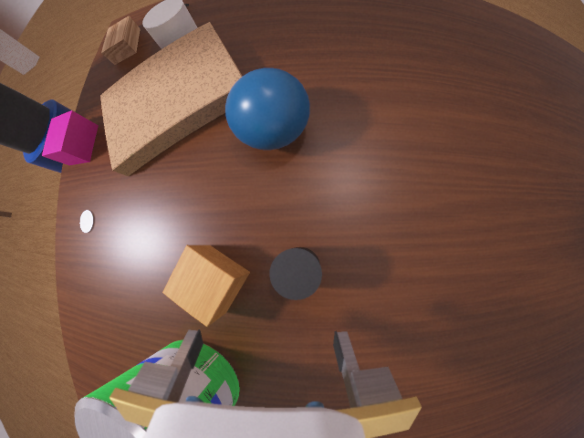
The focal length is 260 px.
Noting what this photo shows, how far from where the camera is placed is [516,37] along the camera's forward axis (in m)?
0.178

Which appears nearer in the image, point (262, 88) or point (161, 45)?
point (262, 88)

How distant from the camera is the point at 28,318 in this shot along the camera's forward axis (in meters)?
1.069

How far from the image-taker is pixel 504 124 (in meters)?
0.172

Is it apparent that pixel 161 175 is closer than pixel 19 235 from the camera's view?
Yes

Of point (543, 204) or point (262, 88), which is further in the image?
point (543, 204)

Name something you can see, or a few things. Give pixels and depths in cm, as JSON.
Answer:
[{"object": "block", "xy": [205, 283], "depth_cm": 14.5}, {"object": "box", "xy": [167, 98], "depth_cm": 17.6}, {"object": "ball", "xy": [267, 109], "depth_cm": 13.6}, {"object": "cube", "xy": [70, 139], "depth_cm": 17.4}, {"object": "coin", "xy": [87, 221], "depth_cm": 19.7}, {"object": "can", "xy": [201, 383], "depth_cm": 12.8}]

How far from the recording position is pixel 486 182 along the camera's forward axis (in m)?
0.170

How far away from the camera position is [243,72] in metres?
0.198

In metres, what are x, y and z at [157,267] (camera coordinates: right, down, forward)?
(-0.110, 0.040, 0.188)

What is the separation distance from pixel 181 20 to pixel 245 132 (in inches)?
6.26

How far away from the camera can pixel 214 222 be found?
187mm

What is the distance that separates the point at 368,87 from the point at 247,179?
0.408 ft

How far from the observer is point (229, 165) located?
0.623ft

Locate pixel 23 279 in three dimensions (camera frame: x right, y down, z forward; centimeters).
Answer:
(-197.3, 44.5, 109.9)

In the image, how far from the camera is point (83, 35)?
127.8 centimetres

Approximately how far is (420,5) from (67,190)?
1.464ft

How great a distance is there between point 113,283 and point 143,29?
0.975 feet
